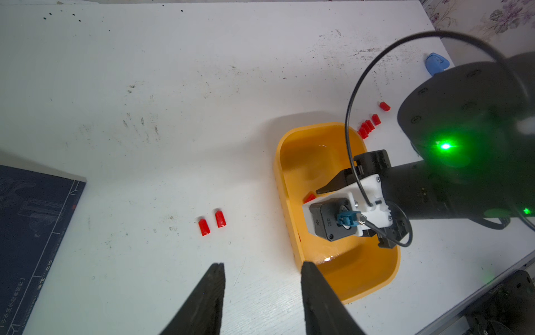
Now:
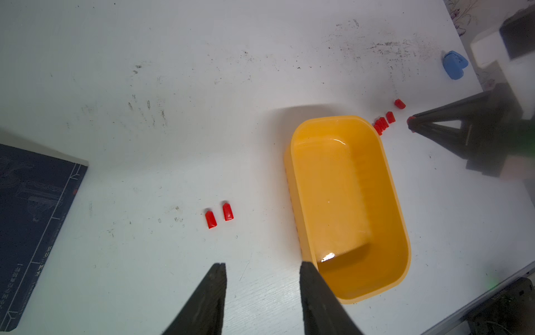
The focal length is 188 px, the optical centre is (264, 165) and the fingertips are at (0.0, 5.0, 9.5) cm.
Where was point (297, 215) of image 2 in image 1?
[288, 220]
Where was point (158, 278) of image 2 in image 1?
[155, 286]
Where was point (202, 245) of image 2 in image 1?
[196, 253]
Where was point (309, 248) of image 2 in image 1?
[298, 253]
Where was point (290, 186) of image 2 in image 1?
[280, 192]
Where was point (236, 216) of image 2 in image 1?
[228, 223]
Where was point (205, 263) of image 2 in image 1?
[200, 270]
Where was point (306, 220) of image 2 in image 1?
[295, 224]
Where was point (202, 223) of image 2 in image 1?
[196, 231]
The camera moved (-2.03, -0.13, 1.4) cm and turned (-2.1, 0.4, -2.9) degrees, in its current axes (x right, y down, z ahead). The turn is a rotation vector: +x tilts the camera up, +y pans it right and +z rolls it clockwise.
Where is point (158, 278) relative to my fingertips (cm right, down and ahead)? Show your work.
Match in image 1: (155, 286)
Lens distortion: small
Corrected for the turn = (155, 286) rotated by (2.1, -0.4, 2.9) degrees = (150, 271)
Disparity in x = 150 - 158 = -8 px, too small to triangulate
Depth ~ 25.7 cm
Right of the camera ~ -14.5 cm
Down from the camera ~ 14.6 cm
From the fingertips = (right, down, depth) - fingertips = (-14.5, 14.6, 25.7) - (0.0, 5.0, 9.5) = (-14.5, 9.6, 16.2) cm
Between the fingers? no
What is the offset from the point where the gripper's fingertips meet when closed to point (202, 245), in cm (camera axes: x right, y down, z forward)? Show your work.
Match in image 1: (196, 253)
Lens distortion: small, but non-square pixels can throw off triangulation
Depth ~ 27.7 cm
Right of the camera ~ -9.2 cm
Down from the camera ~ 11.1 cm
From the fingertips = (right, down, depth) - fingertips = (-9.2, 11.1, 27.7) - (0.0, 5.0, 9.5) = (-9.2, 6.1, 18.2) cm
Between the fingers? no
